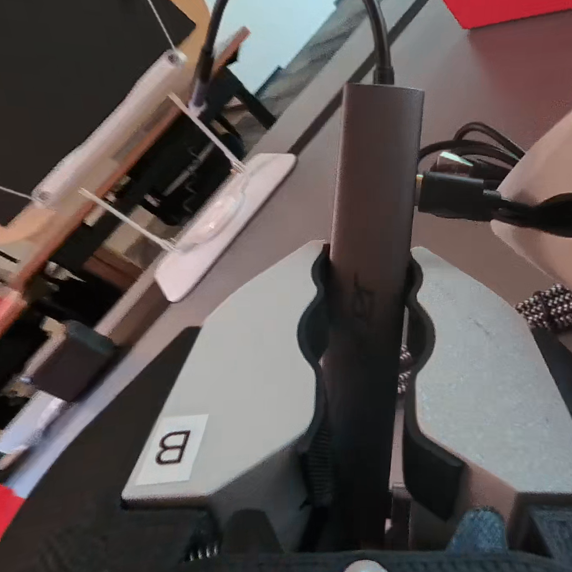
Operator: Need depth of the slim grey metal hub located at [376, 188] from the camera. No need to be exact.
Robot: roughly 0.11 meters
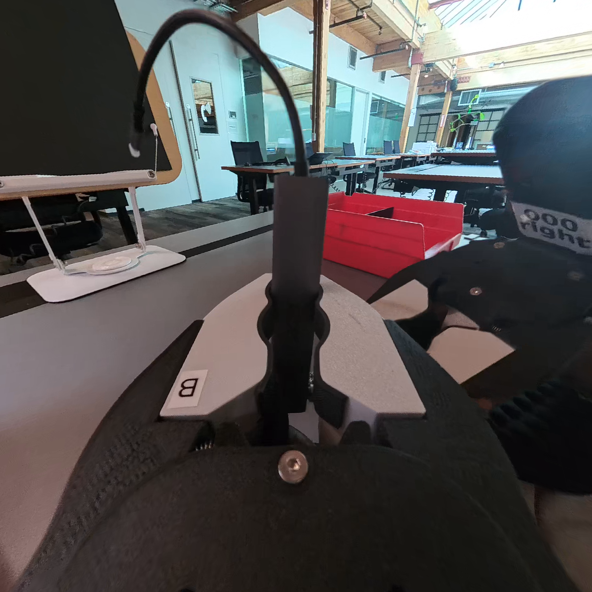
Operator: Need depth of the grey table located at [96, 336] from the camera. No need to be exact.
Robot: roughly 0.30 meters
